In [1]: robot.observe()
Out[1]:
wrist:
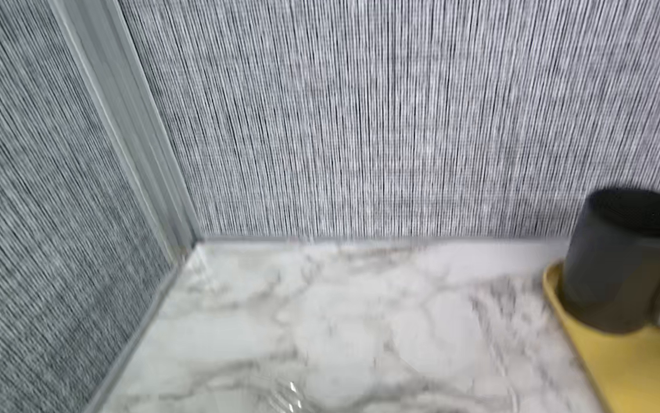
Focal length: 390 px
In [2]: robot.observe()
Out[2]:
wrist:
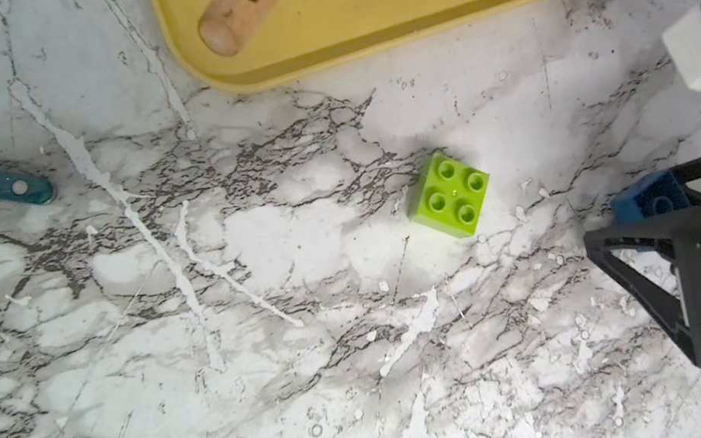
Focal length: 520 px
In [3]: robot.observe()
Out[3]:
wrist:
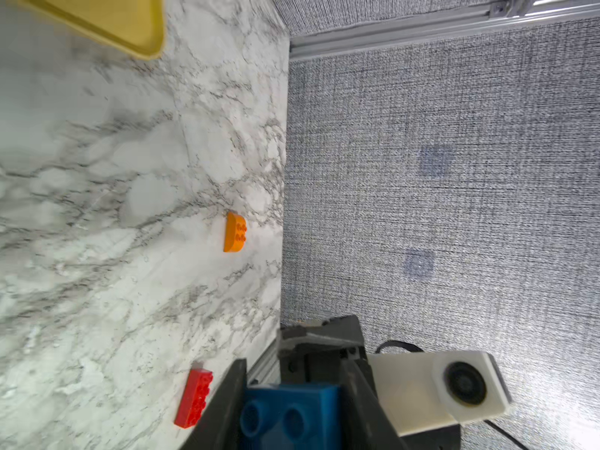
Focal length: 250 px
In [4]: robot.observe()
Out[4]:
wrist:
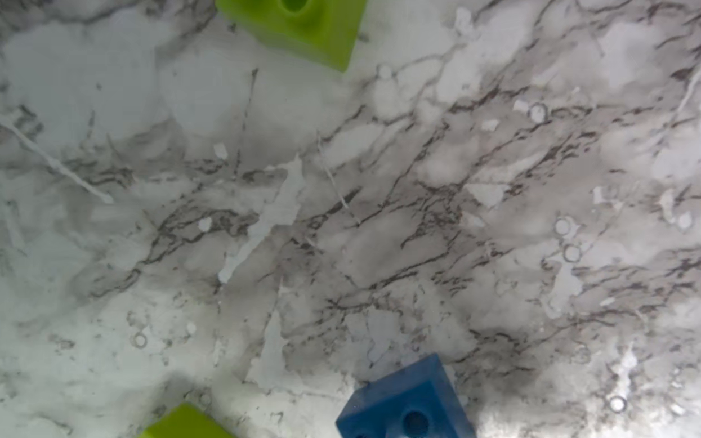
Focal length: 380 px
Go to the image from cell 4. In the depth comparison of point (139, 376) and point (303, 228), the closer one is point (303, 228).
